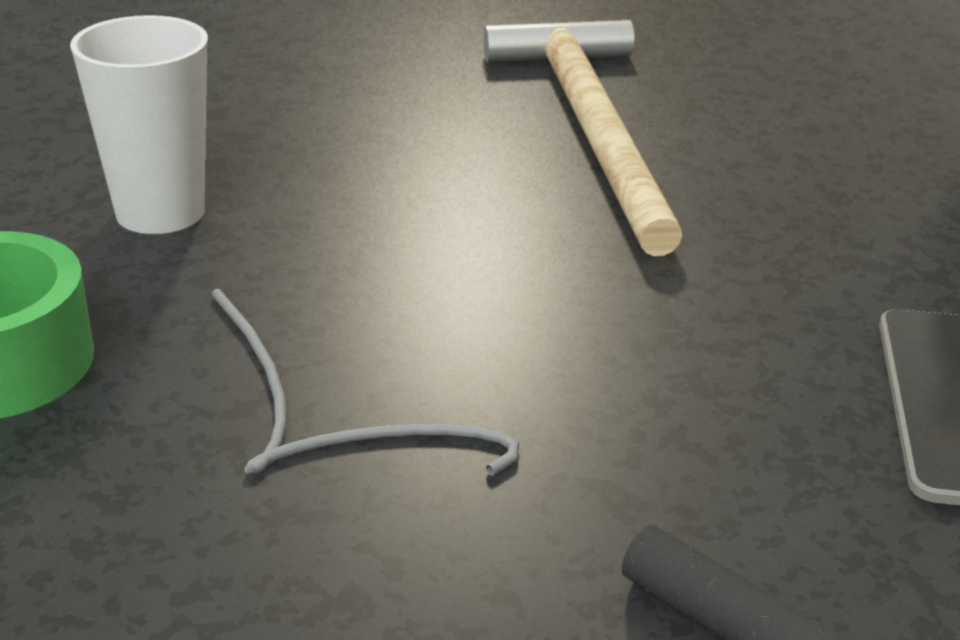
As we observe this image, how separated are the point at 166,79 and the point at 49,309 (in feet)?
0.54

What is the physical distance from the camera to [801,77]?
1.02 metres

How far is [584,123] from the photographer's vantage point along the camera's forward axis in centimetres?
90.9

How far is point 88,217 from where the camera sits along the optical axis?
0.82 meters

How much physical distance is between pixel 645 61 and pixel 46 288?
0.51m

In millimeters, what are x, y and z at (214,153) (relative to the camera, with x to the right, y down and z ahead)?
(-173, -108, 894)

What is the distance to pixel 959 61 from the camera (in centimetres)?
105.0

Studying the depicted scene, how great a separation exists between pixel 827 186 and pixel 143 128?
1.390 feet

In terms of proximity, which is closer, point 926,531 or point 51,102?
point 926,531

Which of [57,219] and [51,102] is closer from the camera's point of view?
[57,219]

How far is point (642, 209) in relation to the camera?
2.607 feet

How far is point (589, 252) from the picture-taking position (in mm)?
798

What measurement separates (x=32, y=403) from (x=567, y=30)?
1.715 feet

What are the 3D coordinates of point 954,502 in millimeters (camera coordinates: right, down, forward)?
(213, 82, 615)

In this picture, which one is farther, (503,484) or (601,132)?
(601,132)

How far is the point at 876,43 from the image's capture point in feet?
3.53

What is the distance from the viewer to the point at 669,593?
1.797 feet
